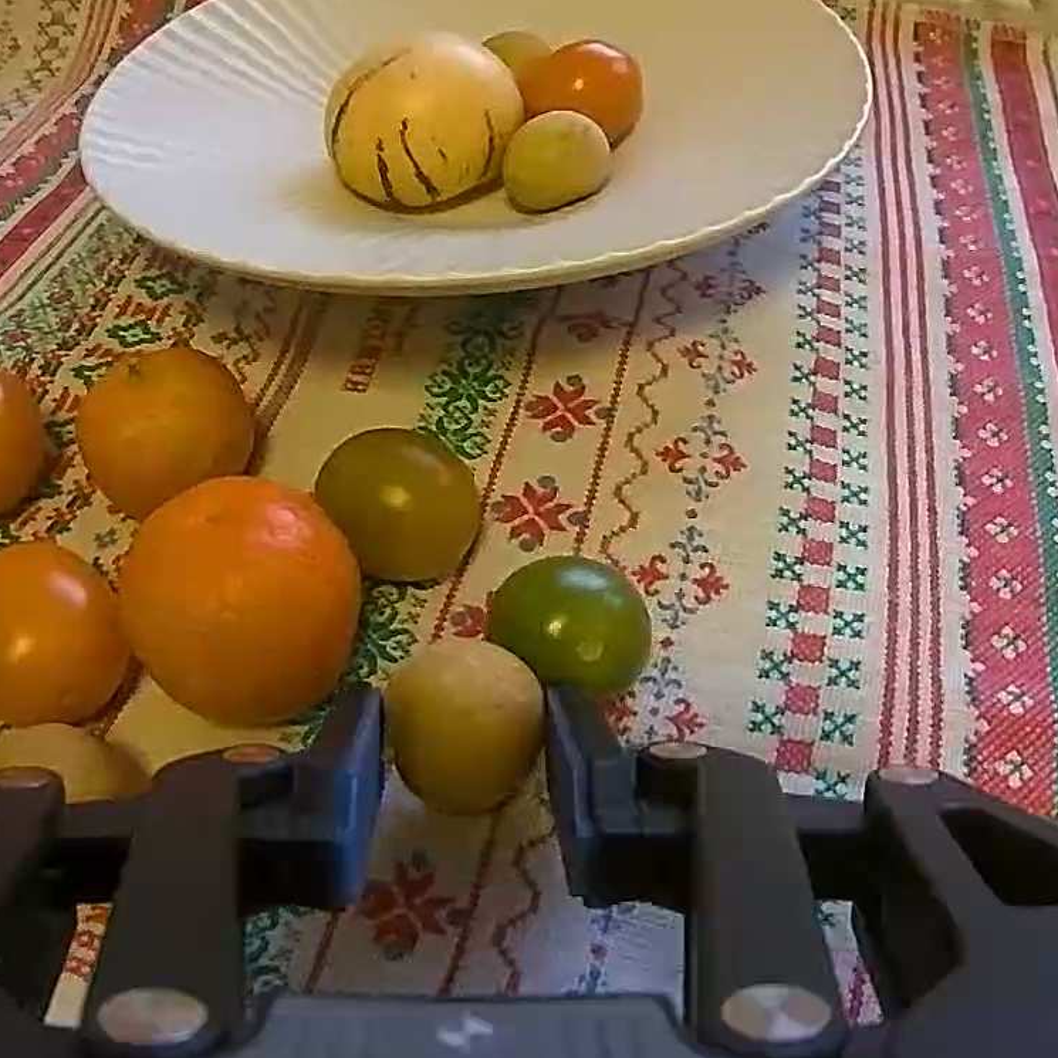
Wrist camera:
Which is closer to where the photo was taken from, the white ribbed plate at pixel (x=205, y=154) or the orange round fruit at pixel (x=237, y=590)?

orange round fruit

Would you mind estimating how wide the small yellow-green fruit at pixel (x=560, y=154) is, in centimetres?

2.9

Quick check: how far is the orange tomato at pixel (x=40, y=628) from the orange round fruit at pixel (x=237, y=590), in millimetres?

40

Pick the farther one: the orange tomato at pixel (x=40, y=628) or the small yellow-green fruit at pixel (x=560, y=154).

small yellow-green fruit

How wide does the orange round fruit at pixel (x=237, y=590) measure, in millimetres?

42

